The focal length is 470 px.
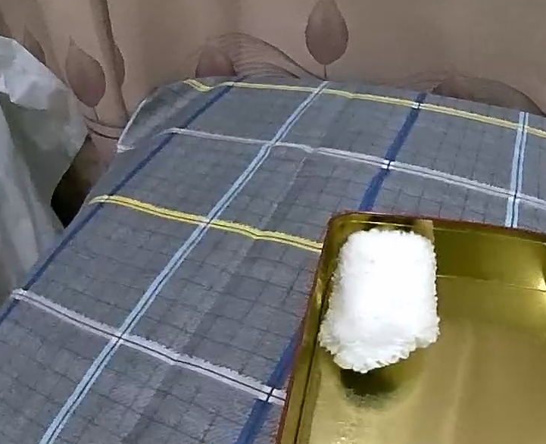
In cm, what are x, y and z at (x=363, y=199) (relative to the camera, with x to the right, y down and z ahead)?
(6.6, -1.7, 33.6)

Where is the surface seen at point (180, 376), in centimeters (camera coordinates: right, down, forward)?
(-5.2, 8.3, 24.2)

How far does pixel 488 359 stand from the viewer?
0.739ft

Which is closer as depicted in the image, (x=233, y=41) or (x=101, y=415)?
(x=101, y=415)

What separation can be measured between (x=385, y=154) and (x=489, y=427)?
23.9cm

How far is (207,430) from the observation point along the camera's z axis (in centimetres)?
21.6

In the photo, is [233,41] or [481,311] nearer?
[481,311]

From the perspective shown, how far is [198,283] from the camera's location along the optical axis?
0.294 metres

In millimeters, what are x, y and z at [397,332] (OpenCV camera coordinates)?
(58, 50, 206)

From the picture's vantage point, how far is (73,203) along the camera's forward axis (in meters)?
0.852

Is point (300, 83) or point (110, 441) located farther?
point (300, 83)

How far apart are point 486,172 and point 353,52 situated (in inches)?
7.96

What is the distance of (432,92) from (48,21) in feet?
1.383

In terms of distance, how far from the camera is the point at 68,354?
0.861 feet

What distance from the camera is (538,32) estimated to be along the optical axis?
360 mm

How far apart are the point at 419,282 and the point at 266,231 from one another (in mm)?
131

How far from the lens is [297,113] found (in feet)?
1.458

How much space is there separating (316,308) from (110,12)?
15.51 inches

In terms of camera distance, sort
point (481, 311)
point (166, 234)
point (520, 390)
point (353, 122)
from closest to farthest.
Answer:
point (520, 390)
point (481, 311)
point (166, 234)
point (353, 122)

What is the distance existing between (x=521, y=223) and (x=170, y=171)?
285mm

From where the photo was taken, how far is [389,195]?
337mm

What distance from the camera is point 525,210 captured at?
0.314 meters

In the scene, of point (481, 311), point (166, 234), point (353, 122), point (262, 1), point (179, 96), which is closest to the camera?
point (481, 311)
